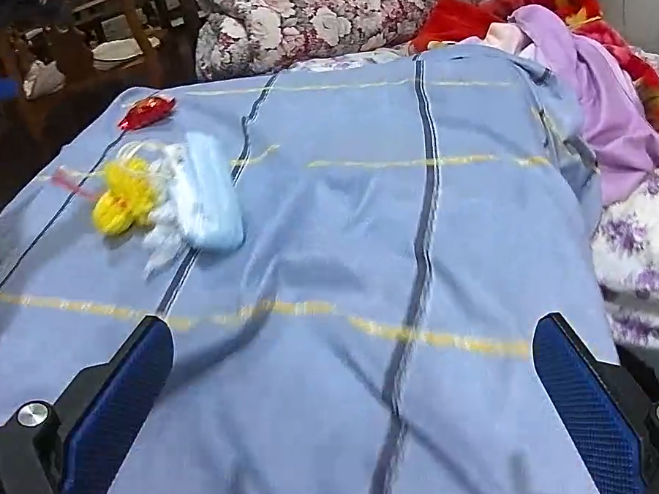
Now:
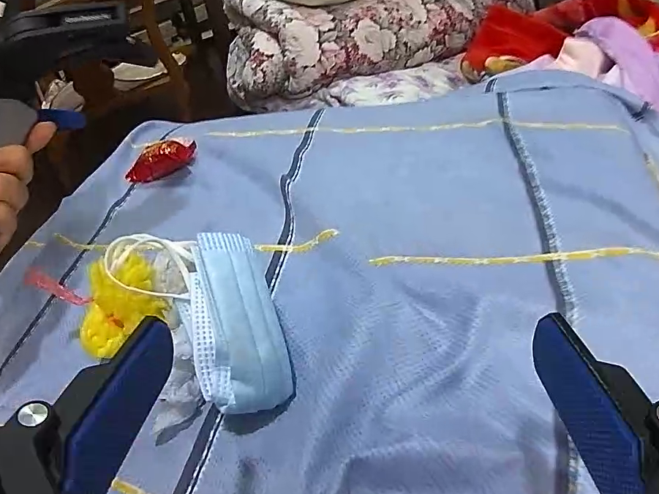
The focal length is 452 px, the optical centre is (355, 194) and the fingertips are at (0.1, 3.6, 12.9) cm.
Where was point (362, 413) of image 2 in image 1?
[289, 243]
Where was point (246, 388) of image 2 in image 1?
[212, 226]
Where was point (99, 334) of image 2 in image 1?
[108, 213]
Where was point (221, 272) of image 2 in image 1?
[201, 162]
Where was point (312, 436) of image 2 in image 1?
[254, 255]
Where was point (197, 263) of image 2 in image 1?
[184, 157]
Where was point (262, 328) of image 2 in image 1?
[227, 198]
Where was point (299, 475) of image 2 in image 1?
[243, 276]
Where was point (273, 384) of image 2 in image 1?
[231, 229]
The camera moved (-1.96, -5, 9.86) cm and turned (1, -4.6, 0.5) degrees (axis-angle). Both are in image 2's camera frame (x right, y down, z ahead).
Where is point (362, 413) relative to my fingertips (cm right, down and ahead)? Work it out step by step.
In image 1: (289, 243)
Lens distortion: too large to triangulate
Depth ≈ 15.8 cm
Right of the camera ≈ 0.3 cm
Down from the camera ≈ 8.3 cm
Offset = (right, down, depth) − fingertips = (0.3, 8.3, 15.8) − (0.1, 3.6, 12.9) = (0.2, 4.7, 2.9) cm
Between the fingers? no
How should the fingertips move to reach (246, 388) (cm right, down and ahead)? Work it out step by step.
In image 1: (212, 226)
Lens distortion: too large to triangulate
Depth ≈ 15.7 cm
Right of the camera ≈ -4.1 cm
Down from the camera ≈ 7.4 cm
Offset = (right, down, depth) − fingertips = (-4.1, 7.4, 15.7) − (0.1, 3.6, 12.9) = (-4.2, 3.8, 2.8) cm
Between the fingers? no
